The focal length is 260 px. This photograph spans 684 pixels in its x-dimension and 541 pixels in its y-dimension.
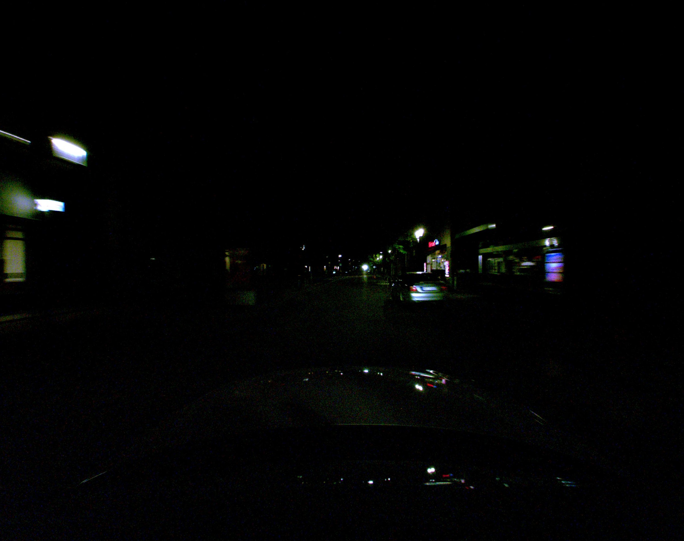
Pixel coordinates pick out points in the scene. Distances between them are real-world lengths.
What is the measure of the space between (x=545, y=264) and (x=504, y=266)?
3042mm

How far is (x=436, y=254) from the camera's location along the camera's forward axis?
24001 millimetres

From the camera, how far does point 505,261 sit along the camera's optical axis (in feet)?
41.9

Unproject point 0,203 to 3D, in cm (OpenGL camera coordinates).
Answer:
(-1211, 225, -896)

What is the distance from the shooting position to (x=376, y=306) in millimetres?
10614

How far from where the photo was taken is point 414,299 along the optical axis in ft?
32.8

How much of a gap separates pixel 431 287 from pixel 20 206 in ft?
51.6

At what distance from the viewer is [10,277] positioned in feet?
32.1

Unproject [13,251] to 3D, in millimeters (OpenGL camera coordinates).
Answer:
(-12543, 644, -9640)

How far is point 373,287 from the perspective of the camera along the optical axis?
68.2 feet

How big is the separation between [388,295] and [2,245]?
54.0 feet

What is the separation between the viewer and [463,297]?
12.9m

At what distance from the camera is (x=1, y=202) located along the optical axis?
29.5ft

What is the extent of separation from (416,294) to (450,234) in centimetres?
1190

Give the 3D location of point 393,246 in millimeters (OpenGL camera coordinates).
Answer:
(4214, 1975, -23075)

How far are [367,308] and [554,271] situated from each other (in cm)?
708

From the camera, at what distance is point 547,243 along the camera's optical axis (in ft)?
32.3

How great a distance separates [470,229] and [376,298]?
305 inches
